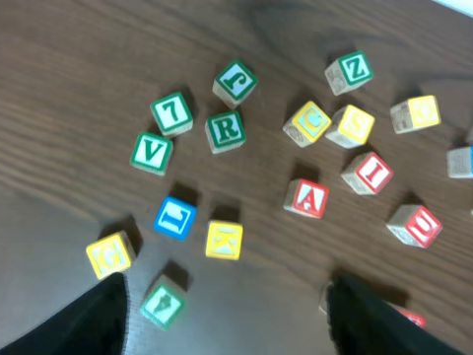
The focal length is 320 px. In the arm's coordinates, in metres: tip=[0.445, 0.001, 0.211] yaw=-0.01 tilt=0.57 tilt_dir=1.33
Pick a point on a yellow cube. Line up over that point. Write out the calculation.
Yellow cube: pixel (225, 237)
Going straight down, the gripper lands at: (191, 234)
Gap right in the image ≈ 0.028 m
Gap up in the image ≈ -0.001 m
Image right, in the arm's axes = (cos(yaw), sin(yaw)) = (cos(-0.01), sin(-0.01)) = (1.000, -0.010)
Image up, in the arm's axes = (-sin(yaw), cos(yaw)) = (0.010, 1.000)
Move = gap right × image right + gap up × image up = 0.028 × (1.000, -0.010) + (-0.001) × (0.010, 1.000) = (0.028, -0.001) m
New position = tip + move = (0.445, 0.001) + (0.028, -0.001) = (0.473, 0.000) m
Distance to move = √(0.028² + (-0.001)²) = 0.028 m
Lined up already (within 0.02 m)? 0.028 ≥ 0.02, so no
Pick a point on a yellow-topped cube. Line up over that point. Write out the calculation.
Yellow-topped cube: pixel (349, 133)
Going straight down, the gripper lands at: (191, 234)
Gap right in the image ≈ 0.147 m
Gap up in the image ≈ 0.096 m
Image right, in the arm's axes = (cos(yaw), sin(yaw)) = (cos(-0.01), sin(-0.01)) = (1.000, -0.010)
Image up, in the arm's axes = (-sin(yaw), cos(yaw)) = (0.010, 1.000)
Move = gap right × image right + gap up × image up = 0.147 × (1.000, -0.010) + 0.096 × (0.010, 1.000) = (0.148, 0.095) m
New position = tip + move = (0.445, 0.001) + (0.148, 0.095) = (0.593, 0.096) m
Distance to move = √(0.148² + 0.095²) = 0.176 m
Lined up already (within 0.02 m)? 0.176 ≥ 0.02, so no
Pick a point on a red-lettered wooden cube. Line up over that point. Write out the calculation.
Red-lettered wooden cube: pixel (415, 226)
Going straight down, the gripper lands at: (191, 234)
Gap right in the image ≈ 0.213 m
Gap up in the image ≈ 0.009 m
Image right, in the arm's axes = (cos(yaw), sin(yaw)) = (cos(-0.01), sin(-0.01)) = (1.000, -0.010)
Image up, in the arm's axes = (-sin(yaw), cos(yaw)) = (0.010, 1.000)
Move = gap right × image right + gap up × image up = 0.213 × (1.000, -0.010) + 0.009 × (0.010, 1.000) = (0.213, 0.007) m
New position = tip + move = (0.445, 0.001) + (0.213, 0.007) = (0.658, 0.008) m
Distance to move = √(0.213² + 0.007²) = 0.213 m
Lined up already (within 0.02 m)? 0.213 ≥ 0.02, so no
